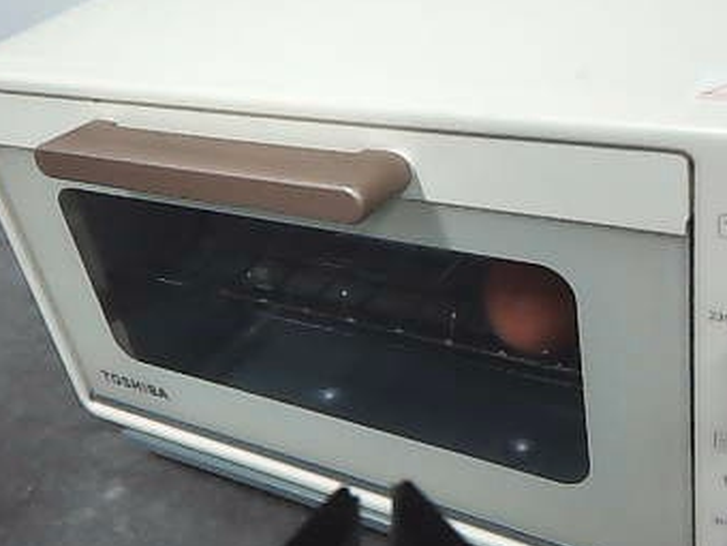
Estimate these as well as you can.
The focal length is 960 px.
more distant of the point at [315, 213] / the point at [281, 380] = point at [281, 380]
the point at [717, 7] observed depth (centimetres) = 29.2
the point at [561, 429] depth (from camera) (centimetres) = 31.7
the point at [482, 165] observed depth (centimetres) = 26.5
the point at [93, 146] depth value (centimetres) = 32.3
the point at [78, 260] z-depth (centimetres) = 41.5
distance from the point at [717, 7] to the point at [482, 165] (centimetres) = 9.4
true distance the point at [93, 146] to the point at [561, 429] (centimetres) = 18.1
